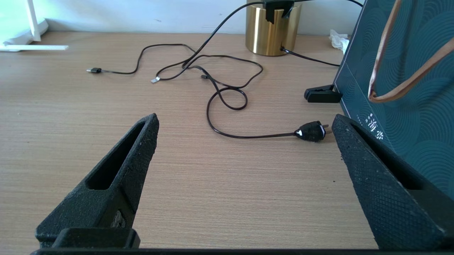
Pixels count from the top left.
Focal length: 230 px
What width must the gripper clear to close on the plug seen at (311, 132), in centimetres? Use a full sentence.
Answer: The real-world width of the plug seen at (311, 132) is close to 2.9 centimetres.
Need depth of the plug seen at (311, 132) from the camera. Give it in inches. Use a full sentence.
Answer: The plug seen at (311, 132) is at a depth of 13.6 inches.
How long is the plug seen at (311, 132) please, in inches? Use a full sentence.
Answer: The longest measurement of the plug seen at (311, 132) is around 1.9 inches.
